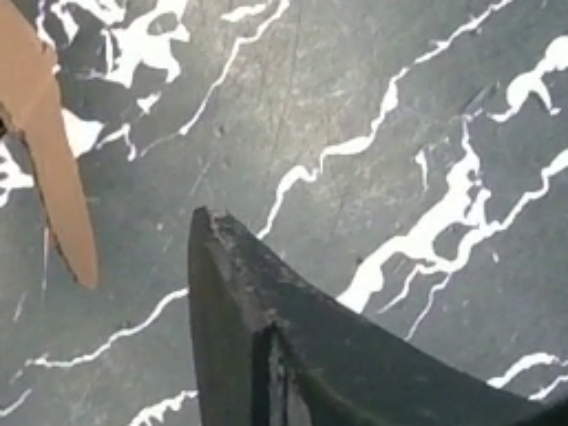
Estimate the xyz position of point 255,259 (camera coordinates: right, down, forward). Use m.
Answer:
(-0.004, 0.005, 0.119)

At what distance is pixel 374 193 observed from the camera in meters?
0.291

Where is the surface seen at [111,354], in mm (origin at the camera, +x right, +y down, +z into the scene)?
(-52, 42, 286)

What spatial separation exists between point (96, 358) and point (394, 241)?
0.311 feet

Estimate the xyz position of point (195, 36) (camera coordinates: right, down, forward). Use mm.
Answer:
(-25, -50, 269)

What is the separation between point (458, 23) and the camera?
0.283m

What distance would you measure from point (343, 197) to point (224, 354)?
0.182 metres

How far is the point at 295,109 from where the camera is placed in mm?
280

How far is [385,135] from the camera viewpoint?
0.942ft

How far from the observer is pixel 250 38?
0.893ft

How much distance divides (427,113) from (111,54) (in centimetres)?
9.3

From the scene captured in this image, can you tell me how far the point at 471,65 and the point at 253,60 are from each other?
0.207 feet

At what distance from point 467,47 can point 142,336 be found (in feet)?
0.414

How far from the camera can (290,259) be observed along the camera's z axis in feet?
0.953

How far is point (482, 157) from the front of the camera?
295 mm

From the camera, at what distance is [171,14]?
0.266 metres

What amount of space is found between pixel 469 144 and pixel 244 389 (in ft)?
0.679

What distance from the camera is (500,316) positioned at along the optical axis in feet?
1.012
